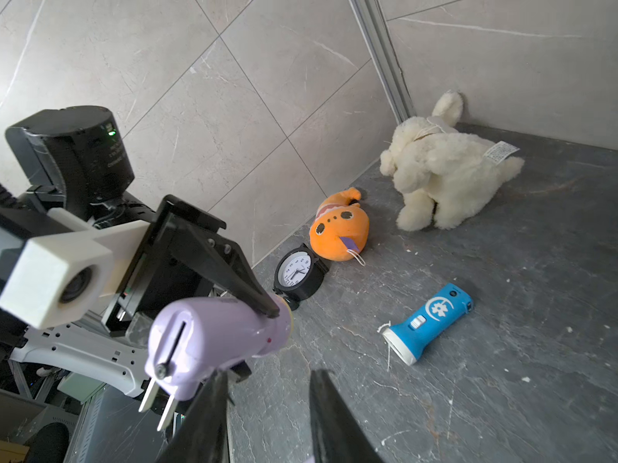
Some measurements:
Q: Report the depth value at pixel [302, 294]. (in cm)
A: 52.9 centimetres
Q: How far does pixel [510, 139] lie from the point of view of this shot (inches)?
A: 20.3 inches
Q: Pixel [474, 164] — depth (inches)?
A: 16.2 inches
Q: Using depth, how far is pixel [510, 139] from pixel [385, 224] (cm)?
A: 24.5 centimetres
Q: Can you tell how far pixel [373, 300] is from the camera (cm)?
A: 46.2 centimetres
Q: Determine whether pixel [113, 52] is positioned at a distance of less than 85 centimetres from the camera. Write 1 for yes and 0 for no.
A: 1
